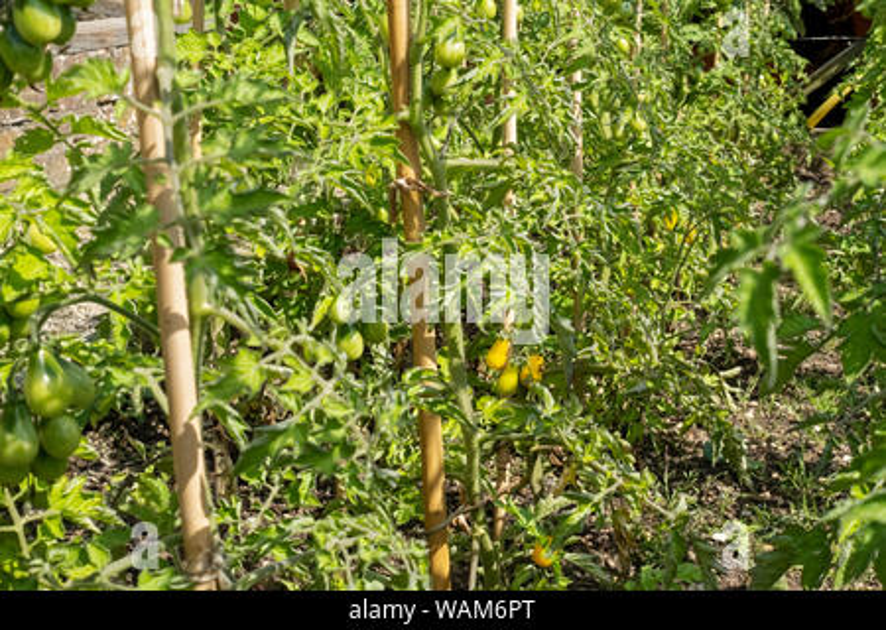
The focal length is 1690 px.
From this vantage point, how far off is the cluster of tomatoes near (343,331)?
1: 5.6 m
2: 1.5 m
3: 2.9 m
2
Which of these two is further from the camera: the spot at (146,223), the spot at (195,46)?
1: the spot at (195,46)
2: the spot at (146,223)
1
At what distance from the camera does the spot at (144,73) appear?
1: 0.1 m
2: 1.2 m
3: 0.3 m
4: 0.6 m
2
